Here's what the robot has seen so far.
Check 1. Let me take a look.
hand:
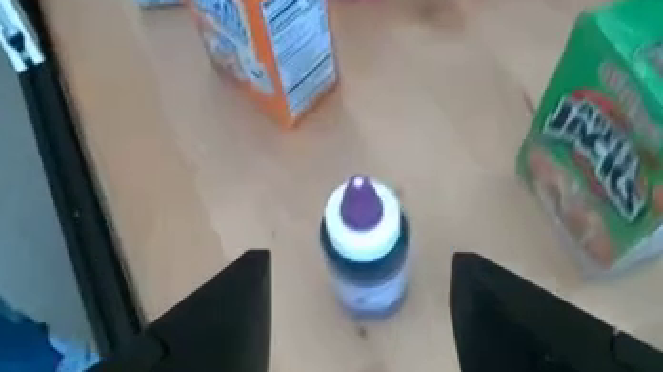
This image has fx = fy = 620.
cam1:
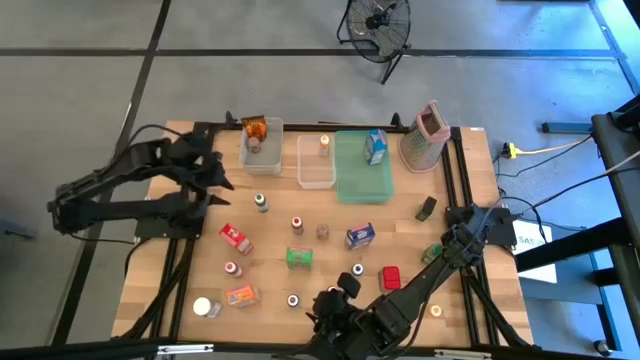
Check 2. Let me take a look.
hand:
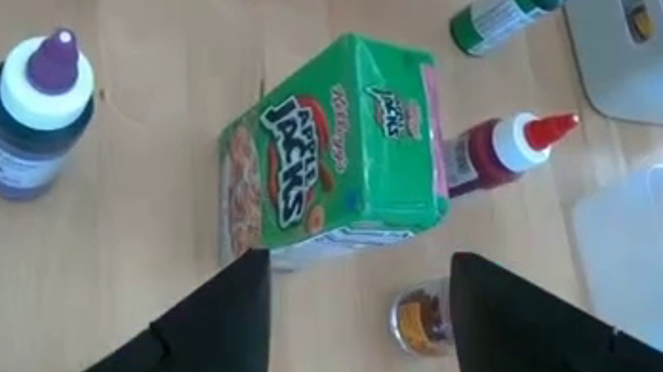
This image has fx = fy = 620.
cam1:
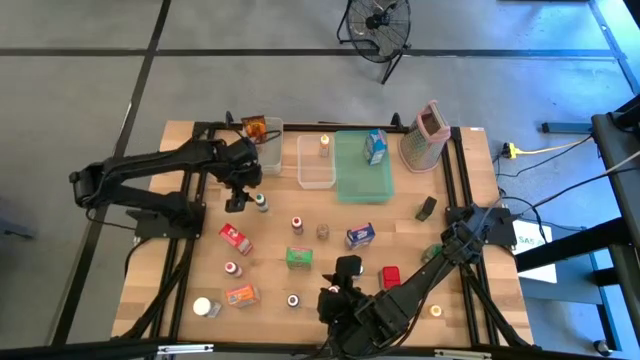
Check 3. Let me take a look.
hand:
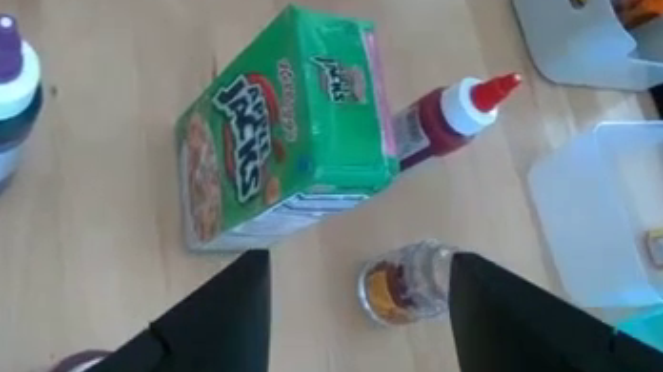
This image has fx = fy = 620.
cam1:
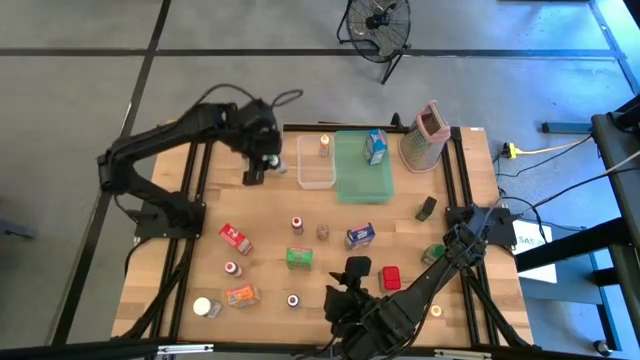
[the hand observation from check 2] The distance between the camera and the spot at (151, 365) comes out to 6.5 centimetres.
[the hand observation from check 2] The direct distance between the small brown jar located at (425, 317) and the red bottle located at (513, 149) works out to 9.9 centimetres.
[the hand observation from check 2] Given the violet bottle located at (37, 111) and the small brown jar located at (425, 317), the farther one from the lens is the small brown jar.
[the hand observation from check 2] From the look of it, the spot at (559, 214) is 45.8 centimetres from the camera.
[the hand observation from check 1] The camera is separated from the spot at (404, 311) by 30.4 centimetres.
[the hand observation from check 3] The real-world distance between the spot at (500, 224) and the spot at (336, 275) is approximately 15.0 centimetres.
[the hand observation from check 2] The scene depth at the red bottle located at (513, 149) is 30.9 centimetres.
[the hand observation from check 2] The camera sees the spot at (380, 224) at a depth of 22.2 centimetres.
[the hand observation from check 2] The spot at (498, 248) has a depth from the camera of 41.5 centimetres.
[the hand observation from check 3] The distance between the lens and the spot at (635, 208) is 54.3 centimetres.
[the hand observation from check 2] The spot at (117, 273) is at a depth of 28.0 centimetres.
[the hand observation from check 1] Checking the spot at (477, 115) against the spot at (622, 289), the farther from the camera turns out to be the spot at (477, 115).
